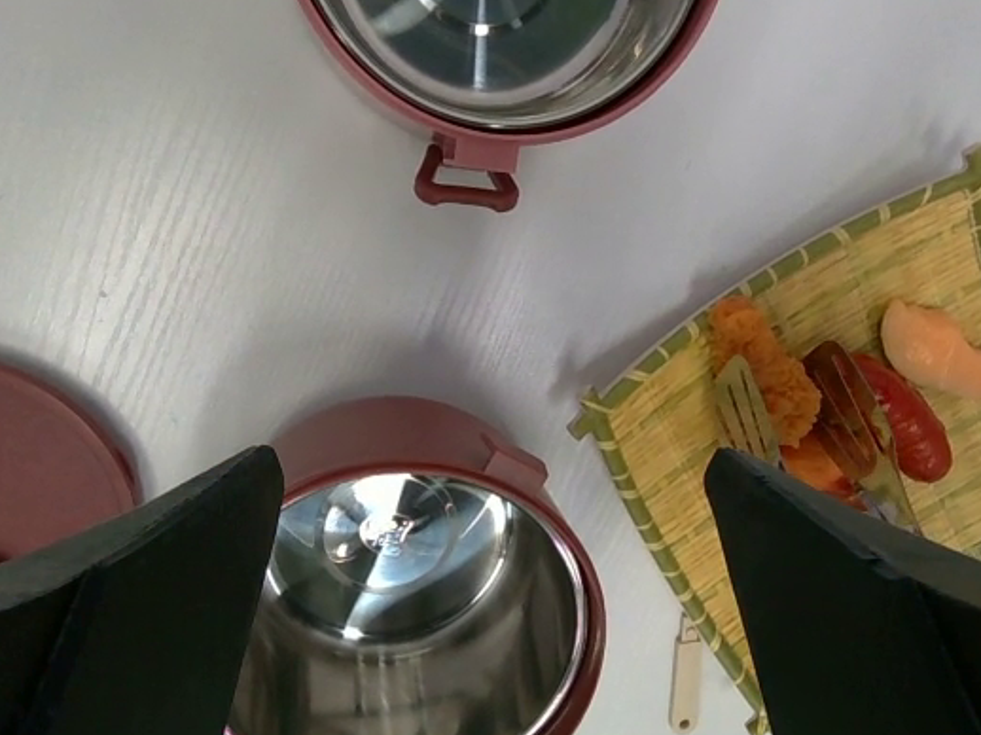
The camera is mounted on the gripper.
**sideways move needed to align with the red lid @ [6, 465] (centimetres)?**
Just about 19.8 cm left.

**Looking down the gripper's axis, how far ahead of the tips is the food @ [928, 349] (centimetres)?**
It's 15.0 cm.

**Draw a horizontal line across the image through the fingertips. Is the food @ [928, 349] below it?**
No.

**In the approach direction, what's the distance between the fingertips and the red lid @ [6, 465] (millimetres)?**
Roughly 78 mm.

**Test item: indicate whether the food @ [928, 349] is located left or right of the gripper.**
I'd say right.

